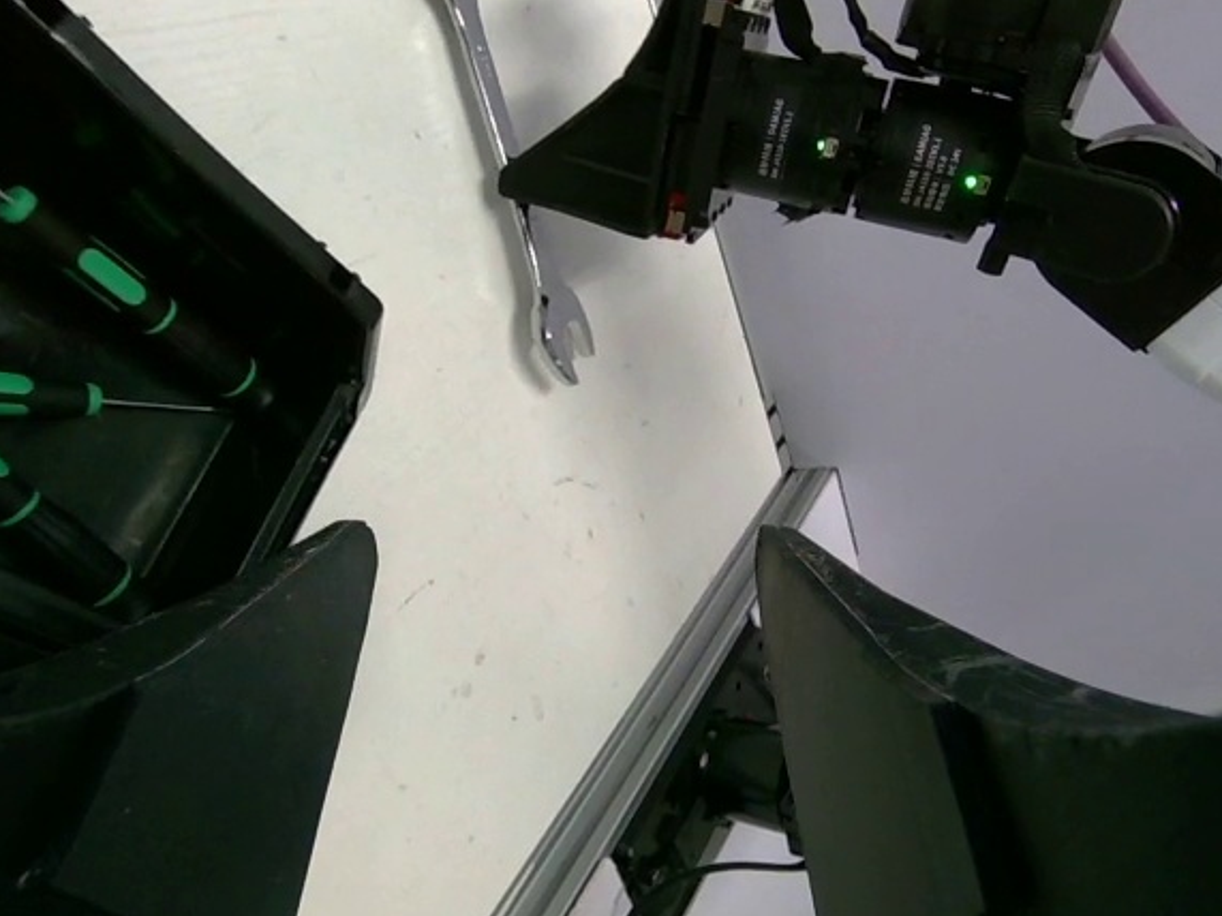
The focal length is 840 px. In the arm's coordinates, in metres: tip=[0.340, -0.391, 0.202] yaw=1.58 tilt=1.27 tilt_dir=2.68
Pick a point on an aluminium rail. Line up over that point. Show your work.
Aluminium rail: at (651, 720)
Going straight down, the gripper lands at: (115, 547)
Offset right in the picture ≈ 0.318 m
Offset up in the picture ≈ -0.098 m
Picture right, in the arm's axes = (cos(yaw), sin(yaw)) = (cos(1.58), sin(1.58)) = (-0.009, 1.000)
Picture up, in the arm's axes = (-sin(yaw), cos(yaw)) = (-1.000, -0.009)
Move = offset right × picture right + offset up × picture up = 0.318 × (-0.009, 1.000) + (-0.098) × (-1.000, -0.009) = (0.095, 0.319) m
New position = tip + move = (0.340, -0.391) + (0.095, 0.319) = (0.435, -0.072) m
Length of the move = √(0.095² + 0.319²) = 0.333 m
Lined up to begin with (within 0.02 m)? 0.333 ≥ 0.02, so no
